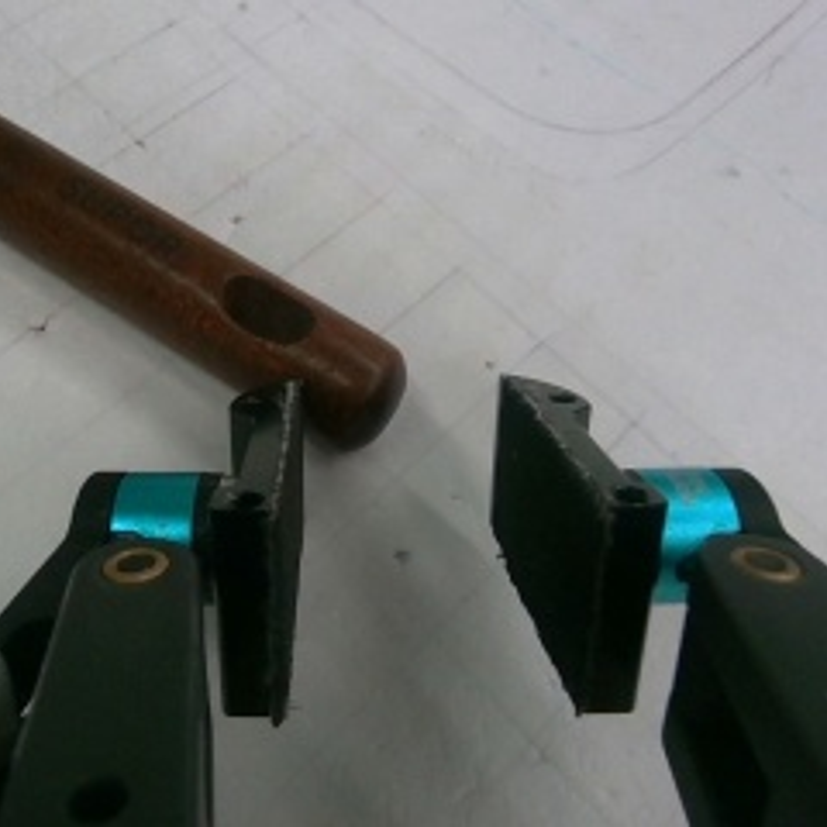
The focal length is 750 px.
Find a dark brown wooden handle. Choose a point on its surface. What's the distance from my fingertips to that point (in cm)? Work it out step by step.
Where the fingertips would meet: at (382, 456), depth ≈ 11.2 cm
Dark brown wooden handle: at (60, 215), depth ≈ 11.4 cm
Ahead = object depth - fingertip depth = 11.4 - 11.2 = 0.2 cm
Right of the fingertips ≈ -4.9 cm
Down from the fingertips ≈ -3.7 cm
Straight-line distance = sqrt(ahead^2 + right^2 + down^2) = sqrt(0.2^2 + (-4.9)^2 + (-3.7)^2) = 6.1 cm
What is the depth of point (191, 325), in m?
0.11
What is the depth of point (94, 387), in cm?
11.8
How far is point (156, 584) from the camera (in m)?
0.06
